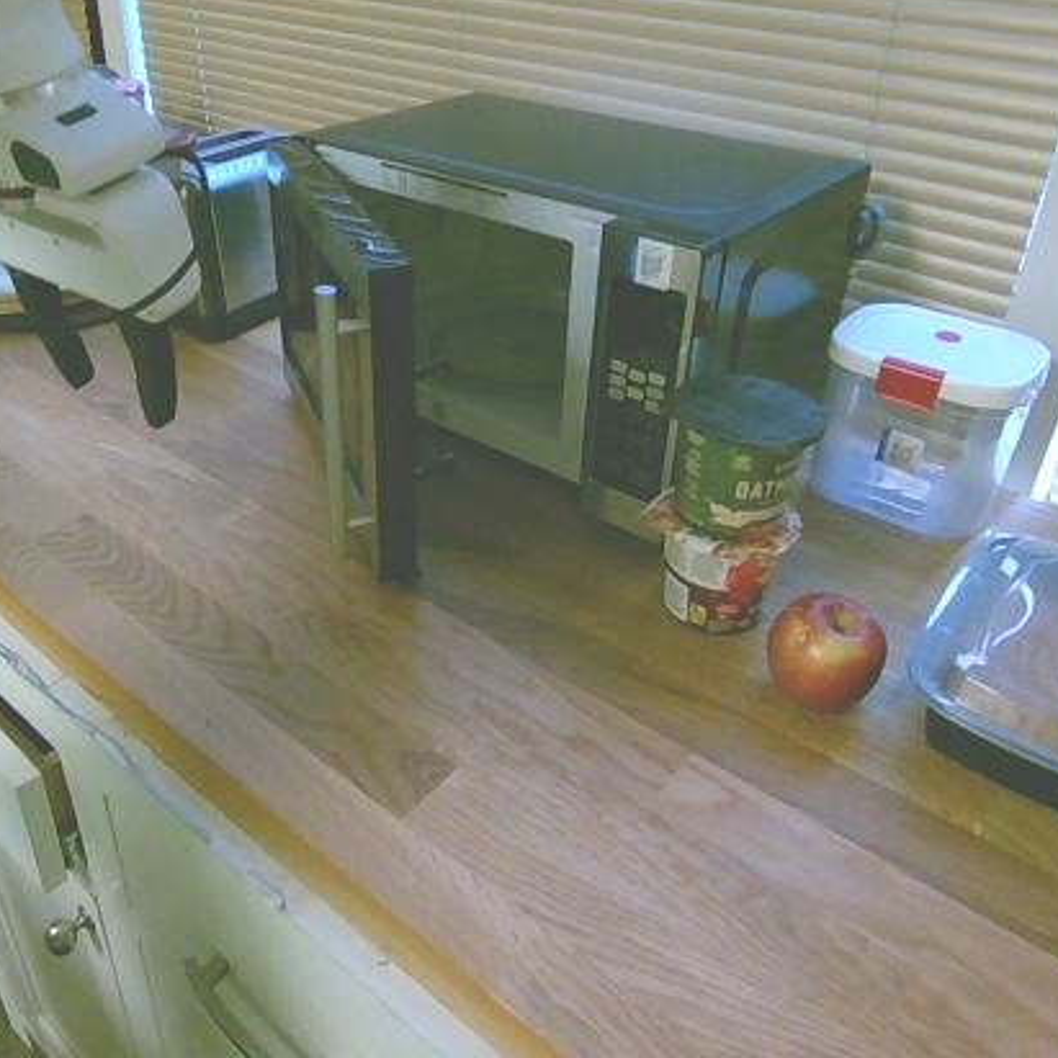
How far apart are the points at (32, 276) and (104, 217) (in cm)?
15.0
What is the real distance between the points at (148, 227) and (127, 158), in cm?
3.6
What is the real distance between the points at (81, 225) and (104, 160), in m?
0.056
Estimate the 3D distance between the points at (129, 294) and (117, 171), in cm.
7.0
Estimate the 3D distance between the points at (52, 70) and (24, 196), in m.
0.072
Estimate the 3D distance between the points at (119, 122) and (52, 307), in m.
0.177
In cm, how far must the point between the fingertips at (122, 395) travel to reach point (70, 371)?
4.2
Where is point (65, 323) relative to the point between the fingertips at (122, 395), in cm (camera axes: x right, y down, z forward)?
-3.6, -4.7, -0.5
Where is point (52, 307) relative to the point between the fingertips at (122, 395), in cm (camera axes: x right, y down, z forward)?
-4.0, -5.6, -1.7
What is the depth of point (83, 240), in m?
0.553
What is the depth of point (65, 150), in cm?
50.1
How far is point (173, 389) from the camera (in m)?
0.640
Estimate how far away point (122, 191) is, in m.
0.521
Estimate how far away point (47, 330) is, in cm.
66.2
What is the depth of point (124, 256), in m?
0.526
